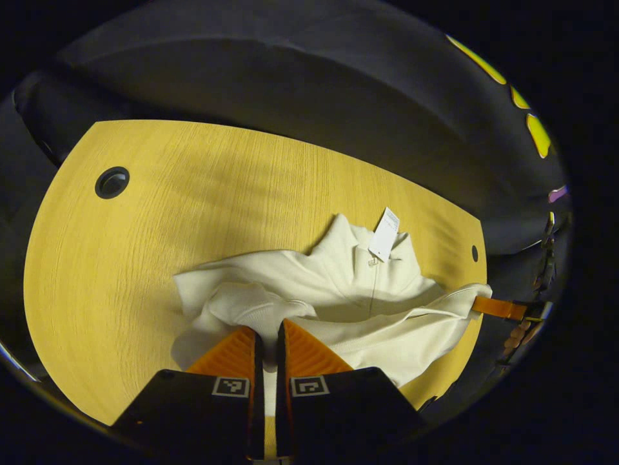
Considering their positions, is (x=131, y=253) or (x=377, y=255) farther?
(x=377, y=255)

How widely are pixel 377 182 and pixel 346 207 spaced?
96 millimetres

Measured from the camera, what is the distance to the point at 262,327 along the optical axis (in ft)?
0.41

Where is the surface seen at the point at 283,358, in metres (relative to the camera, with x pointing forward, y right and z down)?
(0.091, -0.011, 0.077)

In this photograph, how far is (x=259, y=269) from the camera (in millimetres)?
204

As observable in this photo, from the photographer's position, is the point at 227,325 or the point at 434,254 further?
the point at 434,254

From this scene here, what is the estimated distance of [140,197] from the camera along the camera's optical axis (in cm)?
17.4

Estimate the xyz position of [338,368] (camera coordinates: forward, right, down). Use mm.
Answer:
(81, 18, 75)

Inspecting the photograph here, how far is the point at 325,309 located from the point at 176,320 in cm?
16.5

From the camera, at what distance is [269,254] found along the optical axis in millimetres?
211

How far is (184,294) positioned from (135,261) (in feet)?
0.23

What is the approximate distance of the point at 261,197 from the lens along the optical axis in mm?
236

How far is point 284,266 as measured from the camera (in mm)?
214

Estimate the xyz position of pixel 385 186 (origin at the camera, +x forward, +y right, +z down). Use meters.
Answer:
(0.333, 0.135, -0.089)

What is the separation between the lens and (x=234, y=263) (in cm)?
19.6

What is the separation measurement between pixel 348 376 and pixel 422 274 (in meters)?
0.30

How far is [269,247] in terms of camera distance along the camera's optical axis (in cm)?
22.2

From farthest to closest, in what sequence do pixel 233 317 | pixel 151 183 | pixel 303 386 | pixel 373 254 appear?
pixel 373 254
pixel 151 183
pixel 233 317
pixel 303 386

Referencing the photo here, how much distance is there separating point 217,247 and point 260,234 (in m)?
0.05

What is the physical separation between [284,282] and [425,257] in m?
0.26

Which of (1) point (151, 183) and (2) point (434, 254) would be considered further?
(2) point (434, 254)

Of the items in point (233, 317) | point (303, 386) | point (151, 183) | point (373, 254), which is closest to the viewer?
point (303, 386)

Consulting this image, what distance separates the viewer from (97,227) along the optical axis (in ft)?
0.46
